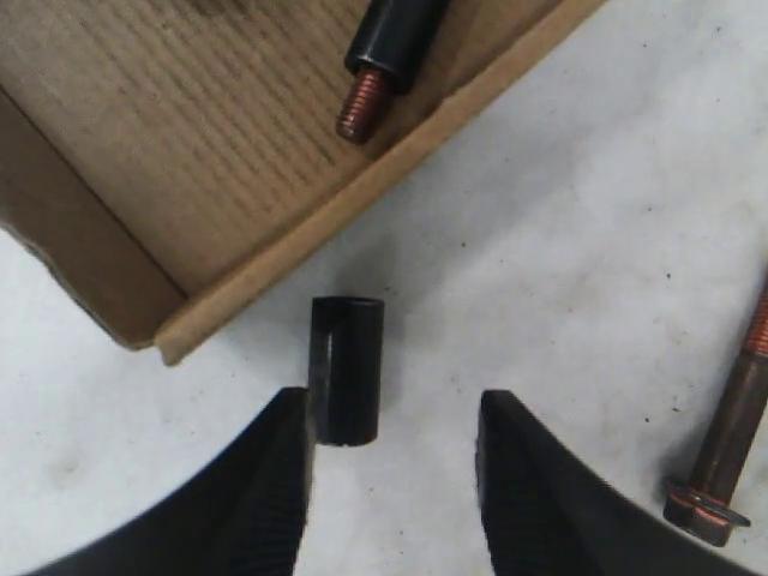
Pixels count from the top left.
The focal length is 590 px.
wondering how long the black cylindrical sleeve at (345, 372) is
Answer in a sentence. It comes to about 0.035m.
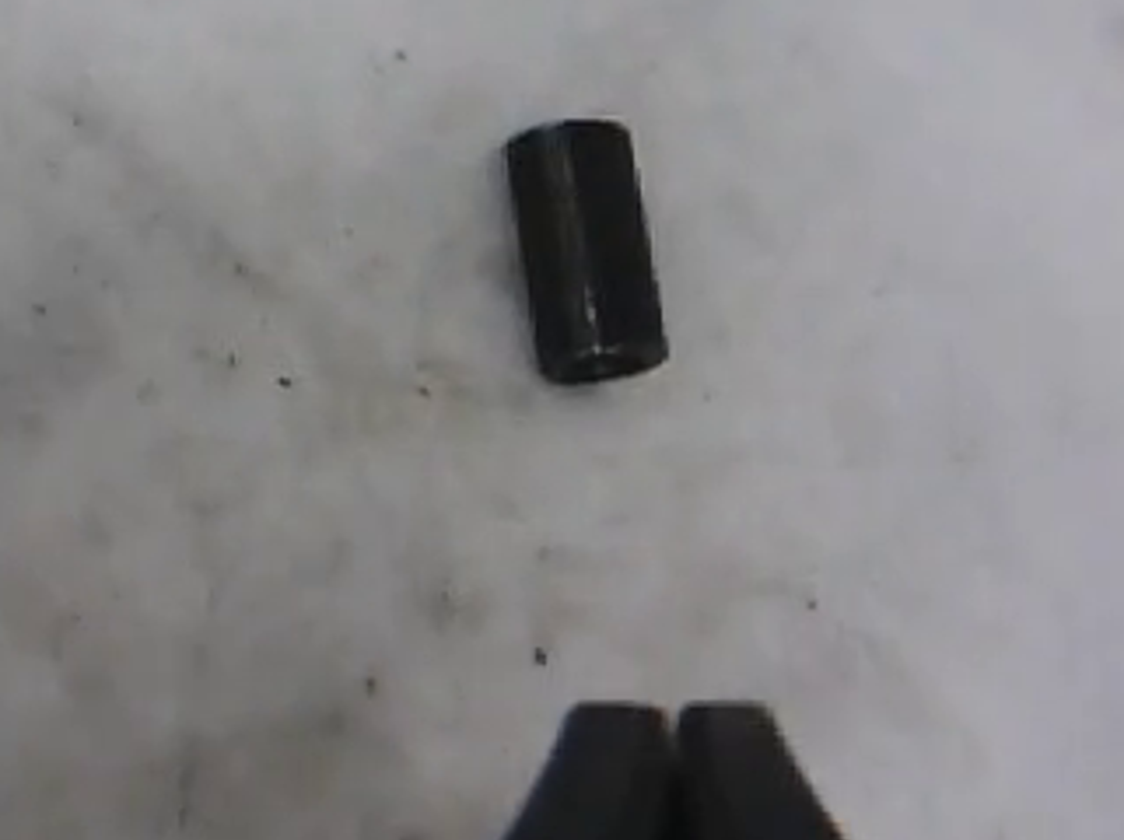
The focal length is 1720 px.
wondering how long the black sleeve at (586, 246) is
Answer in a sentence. It comes to about 0.035m.
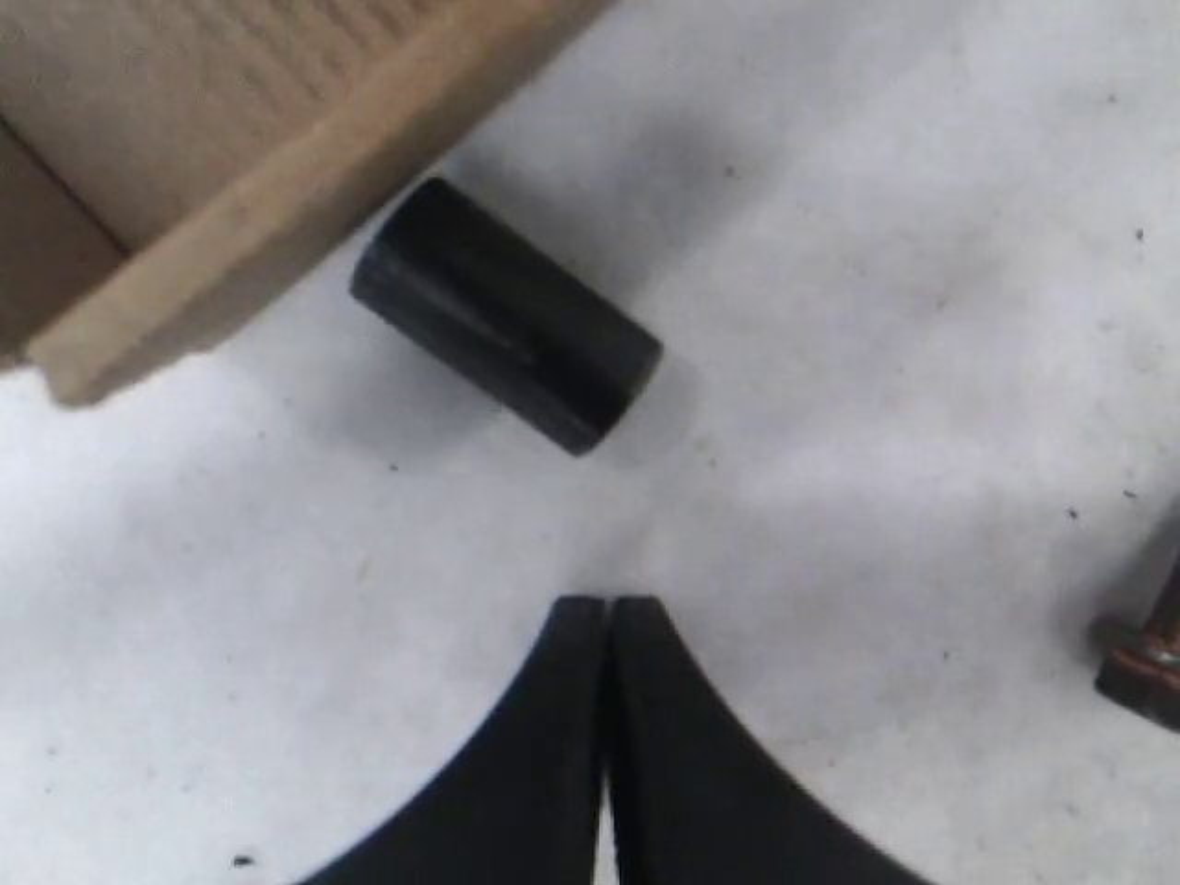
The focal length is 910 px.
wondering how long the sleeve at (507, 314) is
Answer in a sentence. It comes to about 0.034m.
